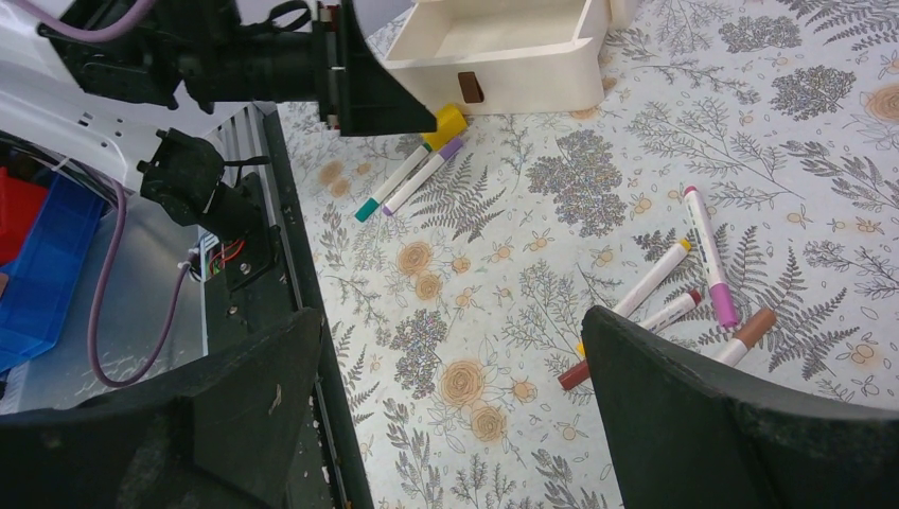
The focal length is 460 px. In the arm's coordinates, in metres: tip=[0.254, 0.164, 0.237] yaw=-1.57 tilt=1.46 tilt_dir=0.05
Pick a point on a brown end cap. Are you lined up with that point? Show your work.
Brown end cap: pixel (762, 320)
Going straight down, the gripper lands at: (585, 446)
Error right in the image: about 0.134 m
Error up in the image: about 0.069 m
Image right, in the arm's axes = (cos(yaw), sin(yaw)) = (cos(-1.57), sin(-1.57)) = (0.001, -1.000)
Image up, in the arm's axes = (-sin(yaw), cos(yaw)) = (1.000, 0.001)
Move = error right * image right + error up * image up = 0.134 * (0.001, -1.000) + 0.069 * (1.000, 0.001) = (0.069, -0.134) m
New position = tip + move = (0.254, 0.164) + (0.069, -0.134) = (0.323, 0.030) m
Distance to move = sqrt(0.069^2 + (-0.134)^2) = 0.151 m
Lined up (within 0.02 m)? 0.151 >= 0.02, so no
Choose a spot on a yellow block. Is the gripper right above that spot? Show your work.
Yellow block: pixel (451, 119)
Going straight down, the gripper lands at: (585, 446)
Error right in the image: about -0.092 m
Error up in the image: about 0.359 m
Image right, in the arm's axes = (cos(yaw), sin(yaw)) = (cos(-1.57), sin(-1.57)) = (0.001, -1.000)
Image up, in the arm's axes = (-sin(yaw), cos(yaw)) = (1.000, 0.001)
Move = error right * image right + error up * image up = -0.092 * (0.001, -1.000) + 0.359 * (1.000, 0.001) = (0.359, 0.092) m
New position = tip + move = (0.254, 0.164) + (0.359, 0.092) = (0.613, 0.256) m
Distance to move = sqrt(0.359^2 + 0.092^2) = 0.371 m
Lined up (within 0.02 m)? 0.371 >= 0.02, so no
